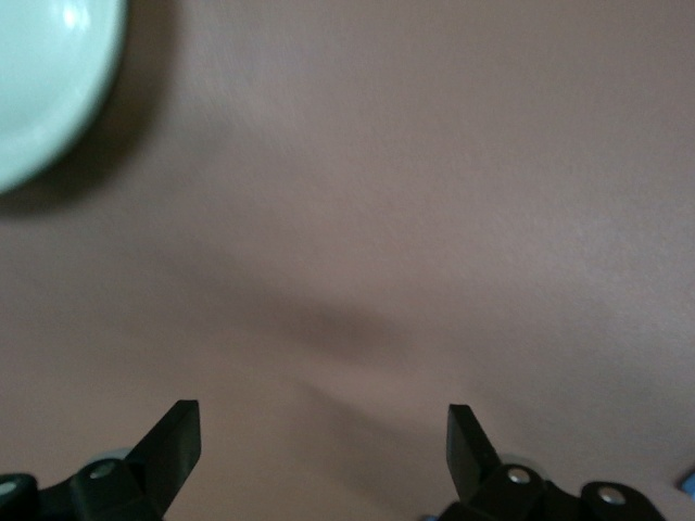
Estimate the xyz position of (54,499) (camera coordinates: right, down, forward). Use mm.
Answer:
(-71, 56, 100)

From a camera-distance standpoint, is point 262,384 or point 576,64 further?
point 262,384

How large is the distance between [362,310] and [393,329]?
0.02 meters

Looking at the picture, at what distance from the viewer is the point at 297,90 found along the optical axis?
7.83 inches

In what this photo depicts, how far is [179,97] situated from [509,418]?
23.0 cm

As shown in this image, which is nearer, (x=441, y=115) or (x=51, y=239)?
(x=441, y=115)

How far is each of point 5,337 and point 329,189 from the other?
0.20 metres

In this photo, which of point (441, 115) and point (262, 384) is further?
point (262, 384)

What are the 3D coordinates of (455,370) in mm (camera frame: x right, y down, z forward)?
(53, 54, 213)

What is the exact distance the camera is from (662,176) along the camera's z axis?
7.56 inches

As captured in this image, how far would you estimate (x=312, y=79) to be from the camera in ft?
0.65

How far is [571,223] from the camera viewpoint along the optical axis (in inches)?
7.80

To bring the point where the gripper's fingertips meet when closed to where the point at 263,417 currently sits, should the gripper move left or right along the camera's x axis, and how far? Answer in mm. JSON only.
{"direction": "left", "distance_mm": 37}

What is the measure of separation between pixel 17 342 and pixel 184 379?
0.313 ft

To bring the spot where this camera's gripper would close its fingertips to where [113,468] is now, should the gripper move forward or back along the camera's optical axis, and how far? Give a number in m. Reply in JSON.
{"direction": "back", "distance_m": 0.059}

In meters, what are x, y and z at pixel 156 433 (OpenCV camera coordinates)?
(-0.058, 0.050, 0.124)

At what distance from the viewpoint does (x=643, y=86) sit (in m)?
0.19

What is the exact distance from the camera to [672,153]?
19.0cm

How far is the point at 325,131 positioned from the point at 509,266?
11.0 cm

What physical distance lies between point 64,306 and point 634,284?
0.29 m

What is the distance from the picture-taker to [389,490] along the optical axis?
22.5 cm

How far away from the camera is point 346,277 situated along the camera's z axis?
21.0 cm

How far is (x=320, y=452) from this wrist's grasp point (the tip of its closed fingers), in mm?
72

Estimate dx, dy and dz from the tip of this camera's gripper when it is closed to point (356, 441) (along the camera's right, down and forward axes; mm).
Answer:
(13, 31, 58)

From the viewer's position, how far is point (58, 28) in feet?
0.65
